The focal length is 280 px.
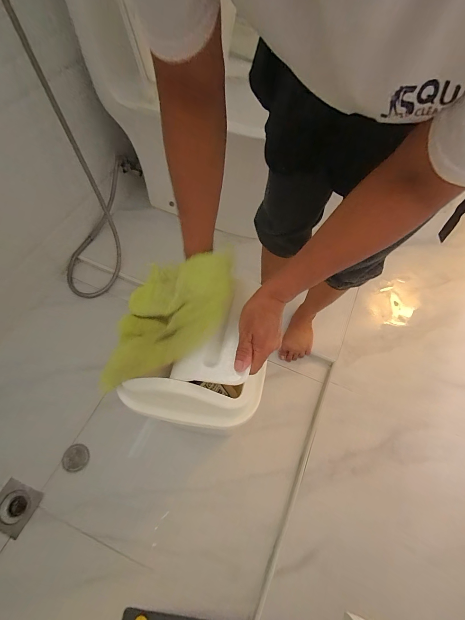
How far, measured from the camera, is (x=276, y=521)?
0.664 meters

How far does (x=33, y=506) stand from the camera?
66.6cm

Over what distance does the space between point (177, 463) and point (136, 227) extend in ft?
2.905

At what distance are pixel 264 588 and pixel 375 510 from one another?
1.083 ft

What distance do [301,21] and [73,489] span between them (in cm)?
93.9

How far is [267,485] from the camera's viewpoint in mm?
730

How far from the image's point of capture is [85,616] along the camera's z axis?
56.5 centimetres

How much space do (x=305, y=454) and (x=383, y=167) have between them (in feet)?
2.244

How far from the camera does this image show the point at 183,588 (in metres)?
0.607

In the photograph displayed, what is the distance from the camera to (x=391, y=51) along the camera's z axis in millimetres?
187

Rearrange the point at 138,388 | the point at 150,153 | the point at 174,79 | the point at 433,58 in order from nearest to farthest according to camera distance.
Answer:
the point at 433,58 < the point at 174,79 < the point at 138,388 < the point at 150,153

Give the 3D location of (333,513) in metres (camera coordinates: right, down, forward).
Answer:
(0.259, 0.523, 0.670)

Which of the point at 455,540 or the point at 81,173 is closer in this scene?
the point at 455,540

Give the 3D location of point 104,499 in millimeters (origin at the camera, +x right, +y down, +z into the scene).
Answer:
(-332, 496, 700)

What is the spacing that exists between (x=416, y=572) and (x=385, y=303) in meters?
0.739

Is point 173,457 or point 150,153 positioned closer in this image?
point 173,457

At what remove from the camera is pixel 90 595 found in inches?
23.16

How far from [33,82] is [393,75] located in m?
0.872

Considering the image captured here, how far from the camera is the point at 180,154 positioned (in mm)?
352

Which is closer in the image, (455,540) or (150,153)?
(455,540)

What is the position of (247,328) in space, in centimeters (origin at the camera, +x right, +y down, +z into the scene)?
(2.0, 2.7, 35.5)

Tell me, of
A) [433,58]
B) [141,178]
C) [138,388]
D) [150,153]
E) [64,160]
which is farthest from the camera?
[141,178]

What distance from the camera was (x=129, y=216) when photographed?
1124 millimetres
